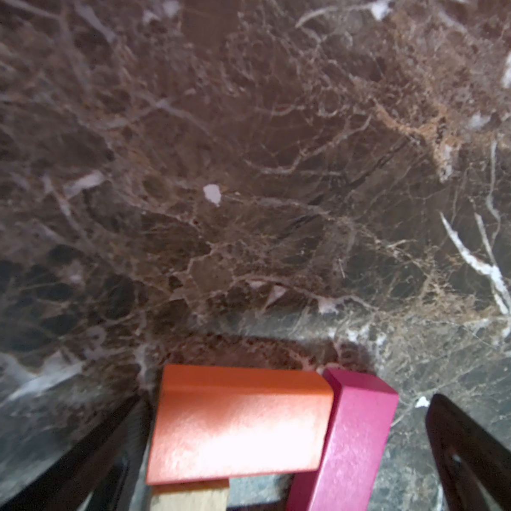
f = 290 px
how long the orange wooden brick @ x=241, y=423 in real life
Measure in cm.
5.9 centimeters.

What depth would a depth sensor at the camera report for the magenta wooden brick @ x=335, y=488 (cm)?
11.0 centimeters.

